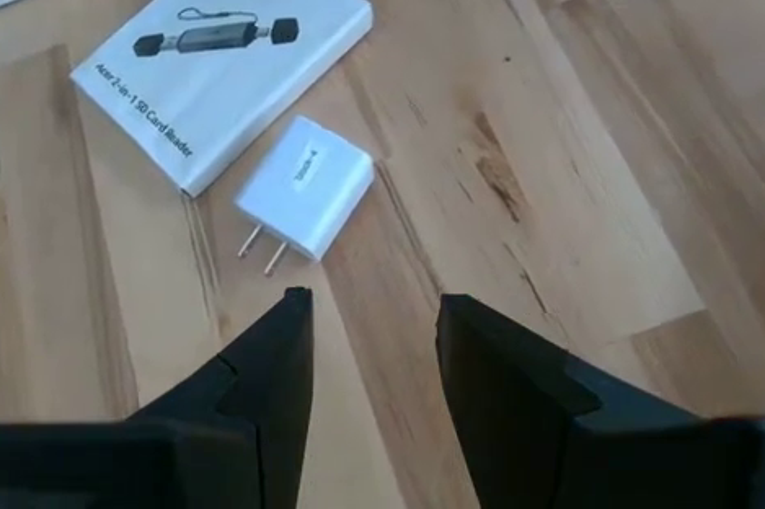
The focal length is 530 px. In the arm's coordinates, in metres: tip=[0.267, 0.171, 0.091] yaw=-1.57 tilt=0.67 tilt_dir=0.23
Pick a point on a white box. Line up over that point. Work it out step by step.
White box: at (207, 66)
Going straight down, the gripper lands at: (408, 341)
Offset right in the picture ≈ -0.083 m
Offset up in the picture ≈ 0.119 m
Picture right, in the arm's axes = (cos(yaw), sin(yaw)) = (cos(-1.57), sin(-1.57)) = (0.001, -1.000)
Picture up, in the arm's axes = (-sin(yaw), cos(yaw)) = (1.000, 0.001)
Move = offset right × picture right + offset up × picture up = -0.083 × (0.001, -1.000) + 0.119 × (1.000, 0.001) = (0.119, 0.083) m
New position = tip + move = (0.267, 0.171) + (0.119, 0.083) = (0.386, 0.254) m
Length of the move = √(0.119² + 0.083²) = 0.145 m
Already lined up (within 0.02 m)? 0.145 ≥ 0.02, so no
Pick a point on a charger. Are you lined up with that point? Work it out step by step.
Charger: at (305, 190)
Going straight down, the gripper lands at: (408, 341)
Offset right in the picture ≈ -0.036 m
Offset up in the picture ≈ 0.054 m
Picture right, in the arm's axes = (cos(yaw), sin(yaw)) = (cos(-1.57), sin(-1.57)) = (0.001, -1.000)
Picture up, in the arm's axes = (-sin(yaw), cos(yaw)) = (1.000, 0.001)
Move = offset right × picture right + offset up × picture up = -0.036 × (0.001, -1.000) + 0.054 × (1.000, 0.001) = (0.054, 0.036) m
New position = tip + move = (0.267, 0.171) + (0.054, 0.036) = (0.321, 0.207) m
Length of the move = √(0.054² + 0.036²) = 0.065 m
Lined up (within 0.02 m)? 0.065 ≥ 0.02, so no
